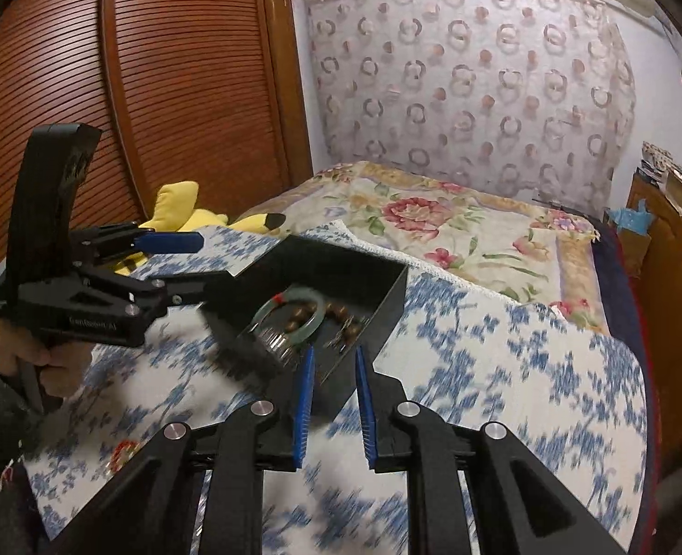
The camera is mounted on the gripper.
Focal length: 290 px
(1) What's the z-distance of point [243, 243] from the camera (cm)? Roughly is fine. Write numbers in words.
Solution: forty centimetres
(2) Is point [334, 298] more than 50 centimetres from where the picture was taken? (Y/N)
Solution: N
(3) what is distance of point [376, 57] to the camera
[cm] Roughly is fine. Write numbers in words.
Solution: one hundred fifty-two centimetres
